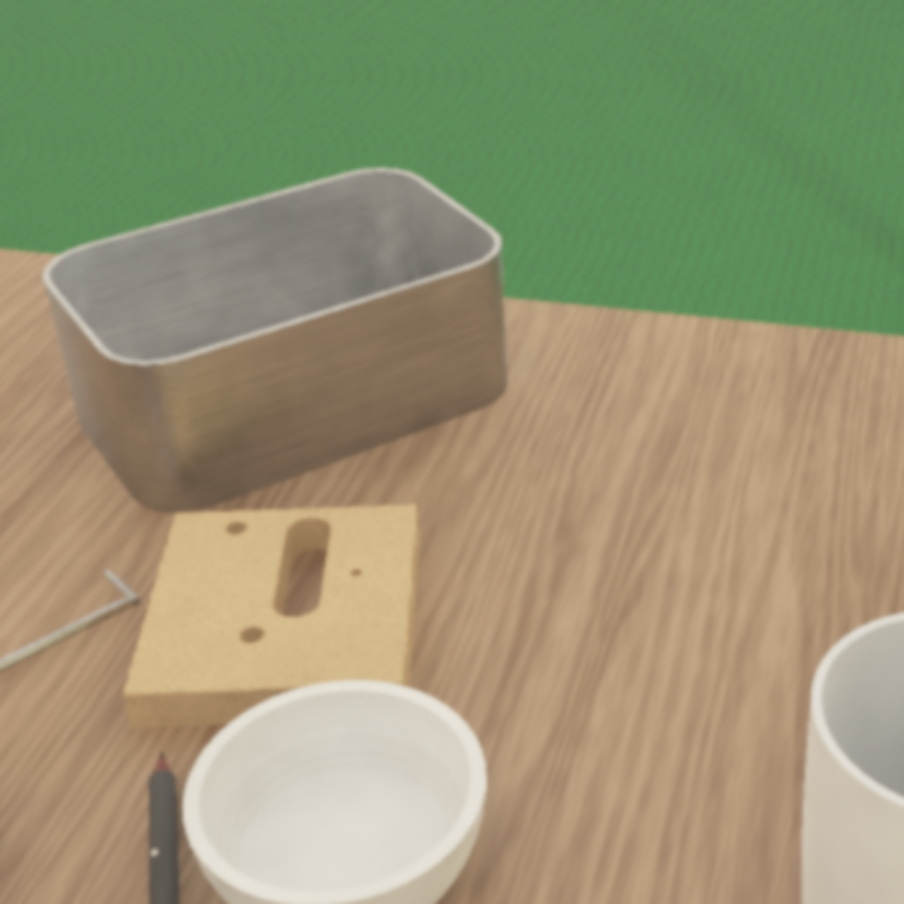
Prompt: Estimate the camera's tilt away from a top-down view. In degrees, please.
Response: ~56°.

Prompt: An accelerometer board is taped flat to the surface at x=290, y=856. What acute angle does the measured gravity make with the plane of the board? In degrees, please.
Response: ~90°.

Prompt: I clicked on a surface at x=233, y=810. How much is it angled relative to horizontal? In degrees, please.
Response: ~68°.

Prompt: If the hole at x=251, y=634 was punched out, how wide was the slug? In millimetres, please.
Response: ~10 millimeters.

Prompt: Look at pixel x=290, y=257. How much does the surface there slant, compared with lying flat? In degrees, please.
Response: ~90°.

